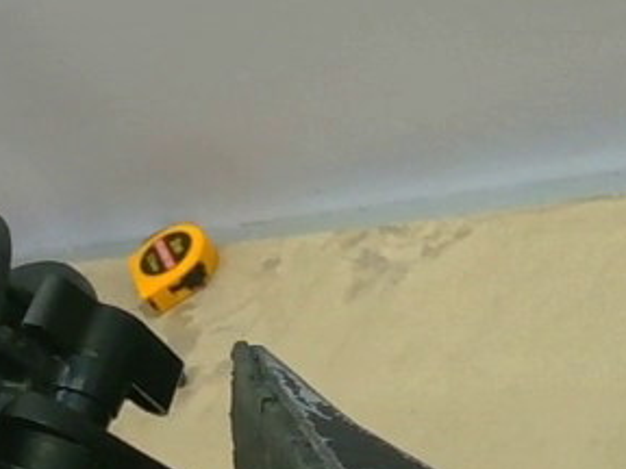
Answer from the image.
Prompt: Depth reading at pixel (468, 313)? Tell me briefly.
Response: Approximately 497 millimetres.

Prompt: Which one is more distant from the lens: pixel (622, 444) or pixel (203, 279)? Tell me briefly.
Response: That would be pixel (203, 279).

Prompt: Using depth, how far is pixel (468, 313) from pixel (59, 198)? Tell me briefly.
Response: Just about 351 millimetres.

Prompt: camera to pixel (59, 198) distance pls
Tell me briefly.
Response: Maybe 711 millimetres.

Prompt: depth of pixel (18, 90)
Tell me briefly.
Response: Roughly 632 millimetres from the viewpoint.

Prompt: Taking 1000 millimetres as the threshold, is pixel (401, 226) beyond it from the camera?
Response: no

